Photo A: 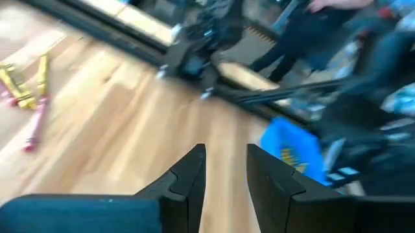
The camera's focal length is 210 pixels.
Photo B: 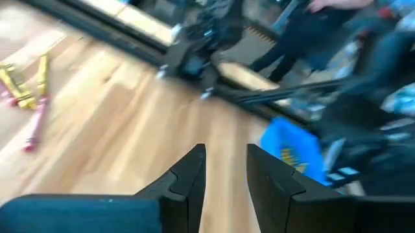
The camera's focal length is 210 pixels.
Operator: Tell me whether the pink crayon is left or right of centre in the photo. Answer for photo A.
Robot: left
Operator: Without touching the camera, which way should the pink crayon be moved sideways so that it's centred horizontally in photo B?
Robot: right
